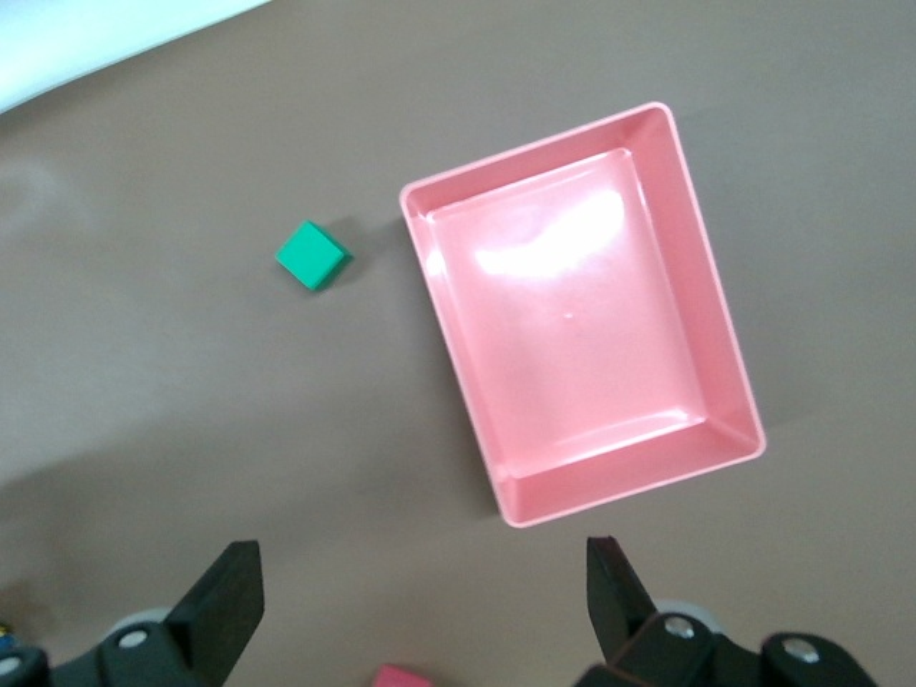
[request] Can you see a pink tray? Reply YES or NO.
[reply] YES
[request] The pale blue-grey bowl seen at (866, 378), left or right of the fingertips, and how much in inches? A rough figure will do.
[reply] Not in frame
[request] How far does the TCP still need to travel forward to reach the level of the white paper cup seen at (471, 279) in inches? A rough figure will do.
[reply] Not visible
